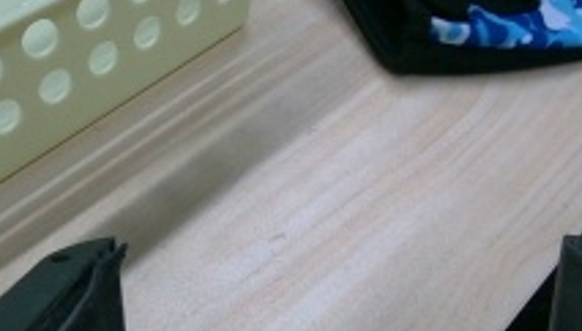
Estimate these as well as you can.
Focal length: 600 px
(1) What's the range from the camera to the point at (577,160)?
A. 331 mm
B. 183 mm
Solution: B.
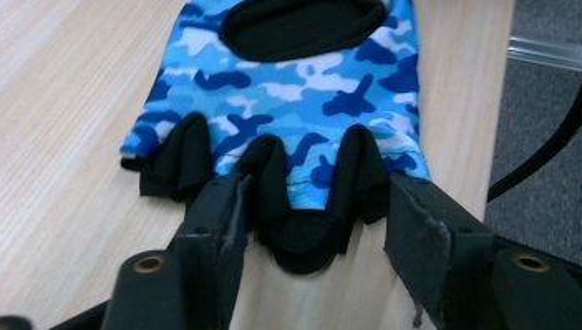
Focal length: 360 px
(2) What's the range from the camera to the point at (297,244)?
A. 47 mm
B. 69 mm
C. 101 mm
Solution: C.
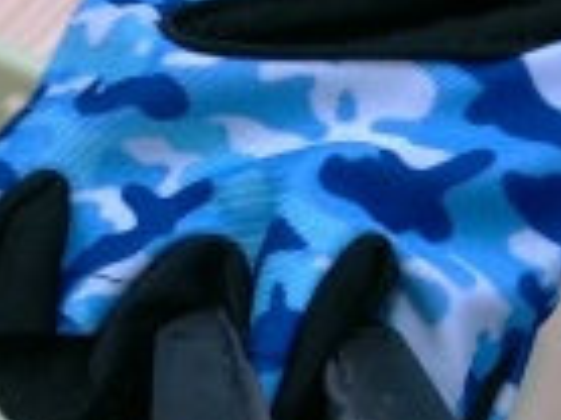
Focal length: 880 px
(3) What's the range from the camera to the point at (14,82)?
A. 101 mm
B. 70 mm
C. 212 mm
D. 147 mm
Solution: C.
